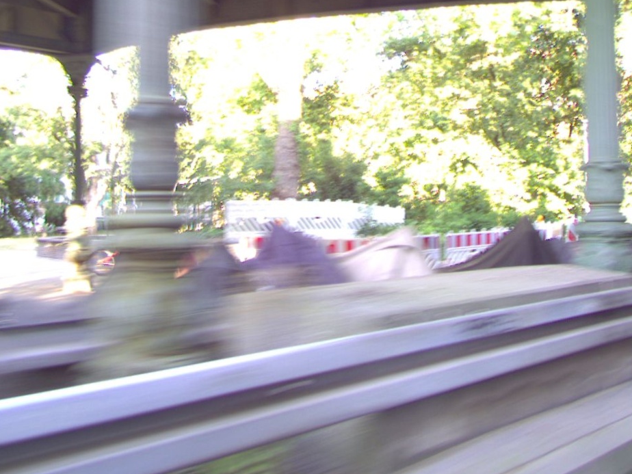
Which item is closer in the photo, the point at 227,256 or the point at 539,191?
the point at 227,256

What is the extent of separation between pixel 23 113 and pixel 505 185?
100 feet

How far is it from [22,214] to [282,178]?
145 ft

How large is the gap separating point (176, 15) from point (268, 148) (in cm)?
1818

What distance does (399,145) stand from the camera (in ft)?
81.0

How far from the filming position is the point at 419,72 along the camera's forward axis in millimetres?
26734

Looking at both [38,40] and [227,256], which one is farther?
[38,40]

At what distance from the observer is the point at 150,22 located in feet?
8.23

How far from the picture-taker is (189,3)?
106 inches

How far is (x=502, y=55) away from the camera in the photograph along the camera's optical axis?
26.2 metres

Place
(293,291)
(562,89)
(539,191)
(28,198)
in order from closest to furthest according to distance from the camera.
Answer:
(293,291), (539,191), (562,89), (28,198)

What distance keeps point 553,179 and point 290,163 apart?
12.1 meters

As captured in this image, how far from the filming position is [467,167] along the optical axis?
966 inches

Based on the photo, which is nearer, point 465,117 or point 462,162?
point 462,162

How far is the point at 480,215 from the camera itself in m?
23.7

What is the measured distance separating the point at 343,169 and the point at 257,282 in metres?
17.5

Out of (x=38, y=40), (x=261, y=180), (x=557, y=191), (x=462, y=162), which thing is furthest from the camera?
(x=557, y=191)

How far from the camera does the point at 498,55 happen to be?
2617 centimetres

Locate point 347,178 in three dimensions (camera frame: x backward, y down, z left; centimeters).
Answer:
(-2208, -185, -100)

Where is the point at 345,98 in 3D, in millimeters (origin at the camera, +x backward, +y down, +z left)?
(-42280, -8335, -1776)

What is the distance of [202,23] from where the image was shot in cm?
266

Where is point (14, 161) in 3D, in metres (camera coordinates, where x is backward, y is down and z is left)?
(-40.90, -4.54, 18.77)

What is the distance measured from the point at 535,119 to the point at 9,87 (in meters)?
33.7
